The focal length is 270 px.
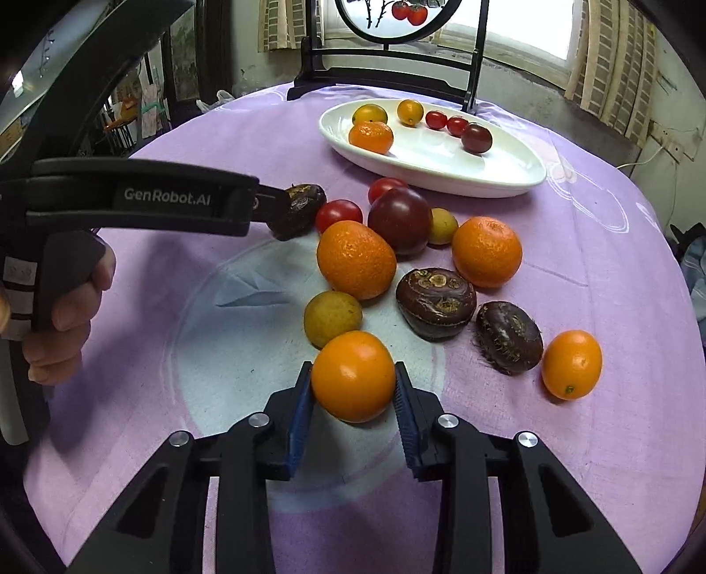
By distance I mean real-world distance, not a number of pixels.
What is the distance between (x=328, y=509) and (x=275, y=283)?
0.13m

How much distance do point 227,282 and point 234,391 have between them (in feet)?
0.24

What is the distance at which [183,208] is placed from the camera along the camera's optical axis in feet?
0.21

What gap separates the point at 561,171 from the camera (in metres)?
0.27

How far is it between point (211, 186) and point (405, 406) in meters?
0.09

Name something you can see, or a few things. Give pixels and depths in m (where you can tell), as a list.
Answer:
- orange kumquat (353, 375): 0.097 m
- white oval plate (493, 177)
- dark tomato (399, 220): 0.151 m

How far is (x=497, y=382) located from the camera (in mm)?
124

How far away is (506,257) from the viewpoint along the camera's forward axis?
0.451 ft

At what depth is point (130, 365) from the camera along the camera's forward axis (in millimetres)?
123

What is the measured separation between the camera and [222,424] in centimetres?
11.0

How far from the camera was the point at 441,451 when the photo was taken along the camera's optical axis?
6.8 centimetres

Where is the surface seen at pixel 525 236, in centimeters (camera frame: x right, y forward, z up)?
(14.5, 19.4, 5.5)

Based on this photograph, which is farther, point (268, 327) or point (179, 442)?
point (268, 327)

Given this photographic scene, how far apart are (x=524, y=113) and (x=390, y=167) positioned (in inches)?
39.70

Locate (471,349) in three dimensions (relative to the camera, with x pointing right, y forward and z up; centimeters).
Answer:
(6.3, 13.7, -2.6)

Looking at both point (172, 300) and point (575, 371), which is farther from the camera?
point (172, 300)

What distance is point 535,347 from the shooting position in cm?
11.4

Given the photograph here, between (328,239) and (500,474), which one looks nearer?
(500,474)
